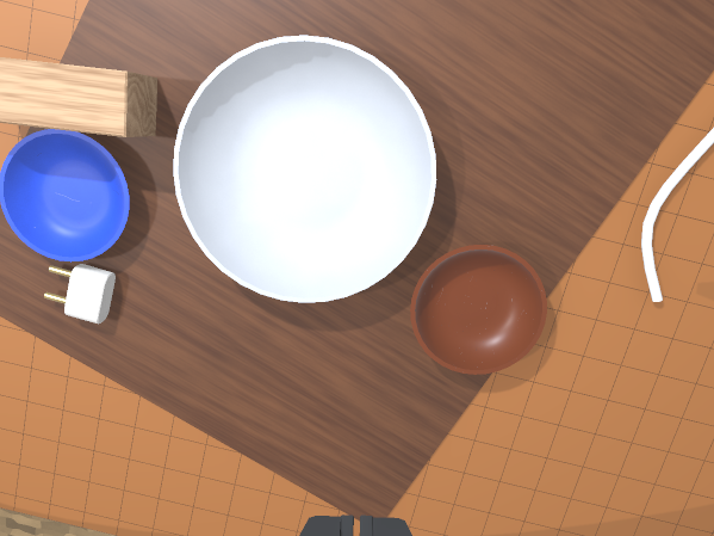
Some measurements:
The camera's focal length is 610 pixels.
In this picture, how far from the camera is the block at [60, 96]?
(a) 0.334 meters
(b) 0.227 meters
a

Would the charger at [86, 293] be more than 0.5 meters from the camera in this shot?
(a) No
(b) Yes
a

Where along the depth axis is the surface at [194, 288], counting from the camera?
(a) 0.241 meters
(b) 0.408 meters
b

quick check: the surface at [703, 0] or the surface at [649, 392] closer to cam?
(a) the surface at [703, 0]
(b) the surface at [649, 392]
a

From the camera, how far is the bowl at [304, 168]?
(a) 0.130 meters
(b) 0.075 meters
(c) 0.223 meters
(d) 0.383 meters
d

